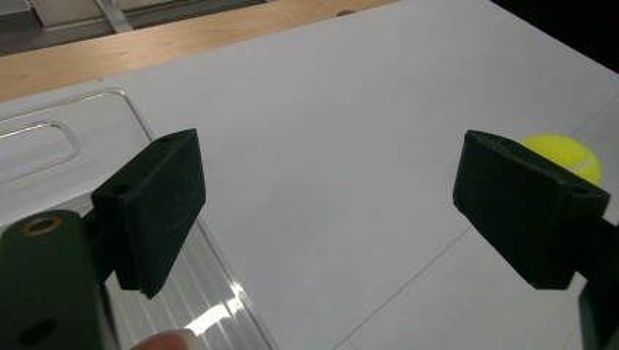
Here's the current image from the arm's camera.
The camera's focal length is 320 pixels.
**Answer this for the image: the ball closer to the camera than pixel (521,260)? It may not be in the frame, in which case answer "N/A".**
no

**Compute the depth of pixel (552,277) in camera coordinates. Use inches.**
2.9

